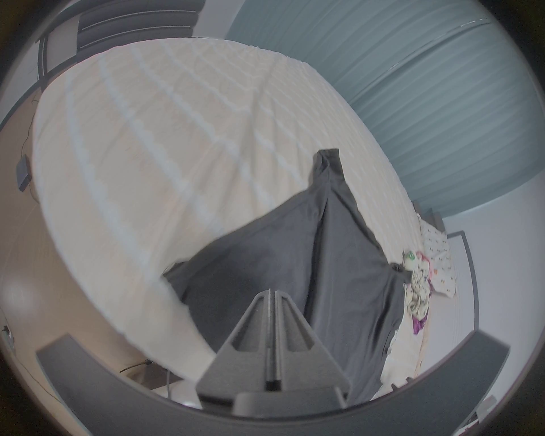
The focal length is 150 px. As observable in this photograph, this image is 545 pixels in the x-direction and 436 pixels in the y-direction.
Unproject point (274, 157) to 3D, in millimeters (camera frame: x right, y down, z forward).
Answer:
(5, -93, 221)

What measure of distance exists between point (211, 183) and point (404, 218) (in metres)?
0.942

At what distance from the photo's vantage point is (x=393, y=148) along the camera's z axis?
1084mm

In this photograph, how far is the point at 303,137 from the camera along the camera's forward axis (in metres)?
0.289

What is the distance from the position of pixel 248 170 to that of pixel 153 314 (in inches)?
7.43

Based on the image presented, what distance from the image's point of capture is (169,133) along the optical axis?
0.142m

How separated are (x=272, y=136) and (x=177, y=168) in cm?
16.6

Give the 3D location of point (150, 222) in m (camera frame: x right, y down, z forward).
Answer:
(-0.111, 0.005, 0.113)

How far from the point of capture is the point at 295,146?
26.1 cm

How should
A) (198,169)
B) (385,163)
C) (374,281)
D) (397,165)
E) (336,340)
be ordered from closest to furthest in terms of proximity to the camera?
(198,169) < (336,340) < (374,281) < (385,163) < (397,165)

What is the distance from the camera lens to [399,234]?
494 mm

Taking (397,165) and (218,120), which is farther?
(397,165)

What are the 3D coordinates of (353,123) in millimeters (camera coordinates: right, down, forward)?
(431, -494, 634)

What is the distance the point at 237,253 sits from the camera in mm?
143

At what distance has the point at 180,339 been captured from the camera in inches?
3.80

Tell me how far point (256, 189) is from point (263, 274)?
10.3 centimetres

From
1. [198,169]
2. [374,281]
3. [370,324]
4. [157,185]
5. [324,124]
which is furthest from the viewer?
[324,124]

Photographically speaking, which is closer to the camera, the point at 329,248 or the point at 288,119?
the point at 329,248

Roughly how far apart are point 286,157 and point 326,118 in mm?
330

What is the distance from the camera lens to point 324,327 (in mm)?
169

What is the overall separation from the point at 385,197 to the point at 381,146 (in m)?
1.072

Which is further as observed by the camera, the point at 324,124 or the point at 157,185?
the point at 324,124

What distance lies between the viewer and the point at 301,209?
20.8cm
